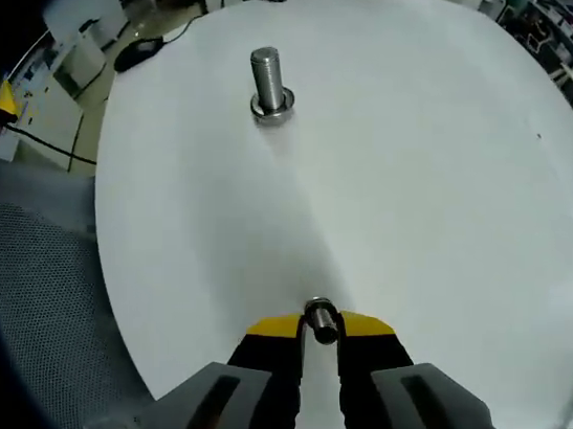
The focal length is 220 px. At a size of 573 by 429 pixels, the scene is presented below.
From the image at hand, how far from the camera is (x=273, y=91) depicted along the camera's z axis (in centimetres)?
14.6

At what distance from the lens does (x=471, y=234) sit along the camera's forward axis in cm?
13.5

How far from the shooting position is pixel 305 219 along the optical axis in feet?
0.502

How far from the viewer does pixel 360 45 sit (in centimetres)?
20.3

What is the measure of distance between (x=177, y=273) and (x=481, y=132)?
32.6 centimetres

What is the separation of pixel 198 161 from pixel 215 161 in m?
0.017

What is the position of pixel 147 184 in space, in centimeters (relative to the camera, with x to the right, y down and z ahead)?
(-13.1, -2.7, 17.6)

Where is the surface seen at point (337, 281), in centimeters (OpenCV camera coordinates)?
(3.4, 4.5, 14.0)

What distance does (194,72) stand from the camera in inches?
8.40

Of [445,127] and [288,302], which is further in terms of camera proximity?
[445,127]

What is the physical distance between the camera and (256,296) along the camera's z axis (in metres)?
0.143

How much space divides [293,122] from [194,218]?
11.2cm

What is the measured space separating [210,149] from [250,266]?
0.342 ft

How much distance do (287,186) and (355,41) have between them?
0.724 feet

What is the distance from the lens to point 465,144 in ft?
0.514

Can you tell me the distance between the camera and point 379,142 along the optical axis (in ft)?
0.537

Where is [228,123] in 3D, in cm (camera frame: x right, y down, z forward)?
(-5.3, -8.0, 18.2)

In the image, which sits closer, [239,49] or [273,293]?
[273,293]

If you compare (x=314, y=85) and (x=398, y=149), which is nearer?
(x=398, y=149)

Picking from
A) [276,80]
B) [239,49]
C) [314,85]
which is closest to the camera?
[276,80]

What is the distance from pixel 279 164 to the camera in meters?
0.166

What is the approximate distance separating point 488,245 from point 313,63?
0.251 meters

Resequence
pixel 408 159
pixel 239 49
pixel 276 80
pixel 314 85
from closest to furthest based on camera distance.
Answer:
pixel 276 80 < pixel 408 159 < pixel 314 85 < pixel 239 49
